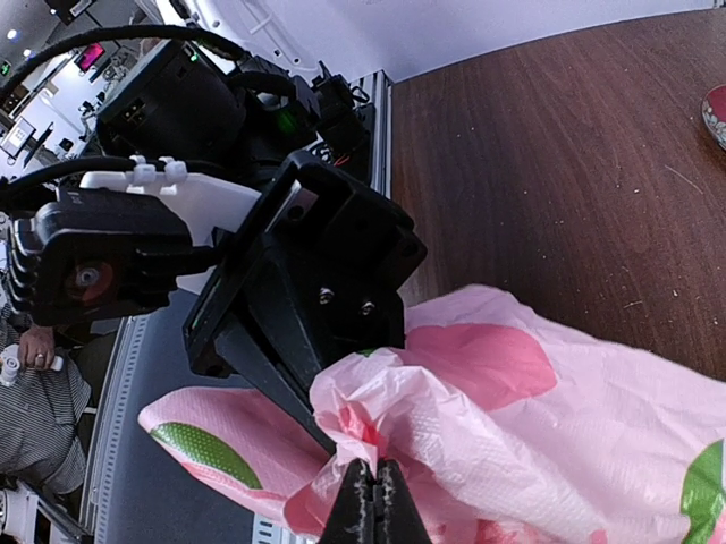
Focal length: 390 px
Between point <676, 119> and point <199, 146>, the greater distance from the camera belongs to point <676, 119>.
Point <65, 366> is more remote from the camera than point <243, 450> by 26 inches.
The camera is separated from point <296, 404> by 4 inches.
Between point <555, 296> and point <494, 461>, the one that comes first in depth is point <494, 461>.
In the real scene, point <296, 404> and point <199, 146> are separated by 5 inches, point to point.
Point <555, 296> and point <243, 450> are 12 inches apart.
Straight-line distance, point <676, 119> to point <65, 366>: 52 inches.
